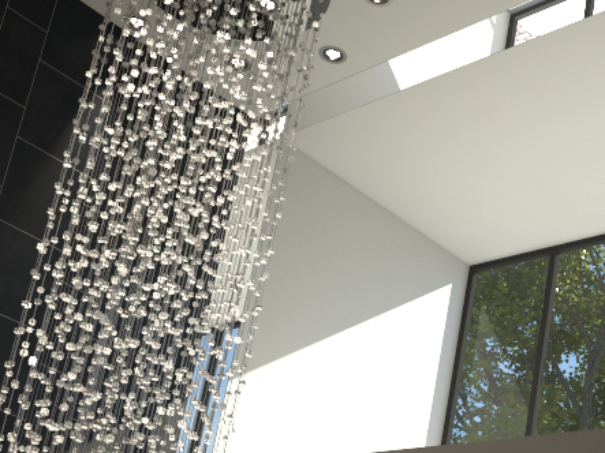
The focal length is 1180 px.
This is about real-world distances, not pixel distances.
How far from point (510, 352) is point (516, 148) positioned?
1886 millimetres

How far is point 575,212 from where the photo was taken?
9266mm

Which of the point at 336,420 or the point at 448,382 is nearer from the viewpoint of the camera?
the point at 336,420

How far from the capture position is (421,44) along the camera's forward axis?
782 centimetres

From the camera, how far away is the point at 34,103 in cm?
772

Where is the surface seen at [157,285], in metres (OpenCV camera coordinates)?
(-0.81, 0.34, 6.73)

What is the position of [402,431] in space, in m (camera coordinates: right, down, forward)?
(0.81, 1.66, 9.41)

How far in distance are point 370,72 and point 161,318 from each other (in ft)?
9.37

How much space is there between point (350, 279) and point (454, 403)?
4.85 feet

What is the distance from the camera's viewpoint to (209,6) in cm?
791

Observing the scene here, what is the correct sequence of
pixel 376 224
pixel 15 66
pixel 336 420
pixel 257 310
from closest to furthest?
pixel 257 310 < pixel 15 66 < pixel 336 420 < pixel 376 224

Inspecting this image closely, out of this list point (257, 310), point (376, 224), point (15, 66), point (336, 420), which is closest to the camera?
point (257, 310)

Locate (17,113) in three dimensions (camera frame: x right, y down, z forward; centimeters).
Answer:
(-176, -67, 762)

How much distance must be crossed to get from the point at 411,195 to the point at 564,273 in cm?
141

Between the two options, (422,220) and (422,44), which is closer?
(422,44)

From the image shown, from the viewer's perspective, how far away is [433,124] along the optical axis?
8.59 m

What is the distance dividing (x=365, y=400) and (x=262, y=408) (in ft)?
3.54

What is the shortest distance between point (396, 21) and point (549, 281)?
2.99 m

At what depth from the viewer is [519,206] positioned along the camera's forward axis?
369 inches

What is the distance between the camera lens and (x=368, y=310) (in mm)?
9430

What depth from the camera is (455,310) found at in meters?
10.2

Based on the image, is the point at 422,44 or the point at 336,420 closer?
the point at 422,44

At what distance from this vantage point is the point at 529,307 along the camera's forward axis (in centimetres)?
973
